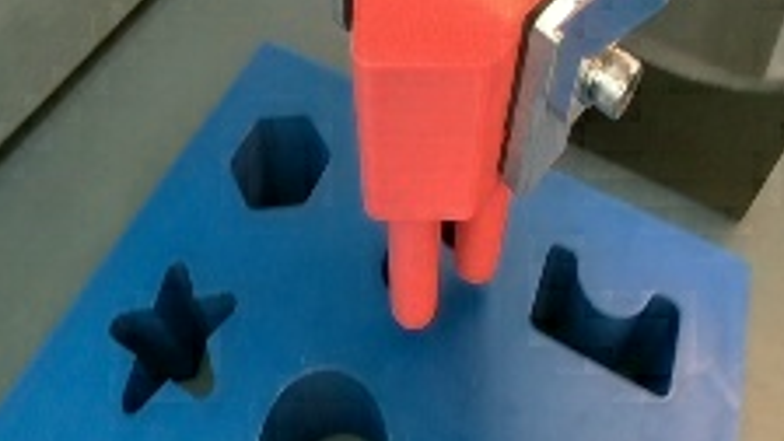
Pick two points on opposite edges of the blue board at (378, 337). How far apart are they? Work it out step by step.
Physical span ≈ 24.9 cm
Edge pixels: (54, 337), (743, 337)
Apparent span = 743 - 54 = 689 px
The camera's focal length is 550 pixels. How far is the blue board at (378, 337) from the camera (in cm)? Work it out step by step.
Depth = focal length · physical span / apparent span = 550 · 24.9 / 689 = 19.9 cm
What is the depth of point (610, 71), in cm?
11.4
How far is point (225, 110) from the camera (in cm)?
25.1
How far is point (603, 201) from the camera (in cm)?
22.3
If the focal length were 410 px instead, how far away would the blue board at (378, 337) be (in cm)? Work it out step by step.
Depth = focal length · physical span / apparent span = 410 · 24.9 / 689 = 14.8 cm
